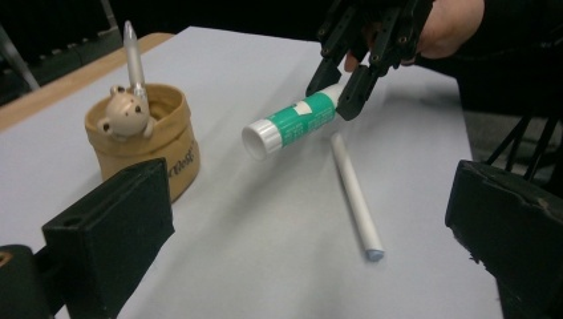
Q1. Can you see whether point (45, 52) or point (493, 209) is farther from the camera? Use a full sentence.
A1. As for point (45, 52) and point (493, 209), the farther away is point (45, 52).

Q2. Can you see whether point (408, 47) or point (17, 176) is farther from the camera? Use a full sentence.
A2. As for point (408, 47) and point (17, 176), the farther away is point (17, 176).

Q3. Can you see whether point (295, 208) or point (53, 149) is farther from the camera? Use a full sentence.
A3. As for point (295, 208) and point (53, 149), the farther away is point (53, 149).

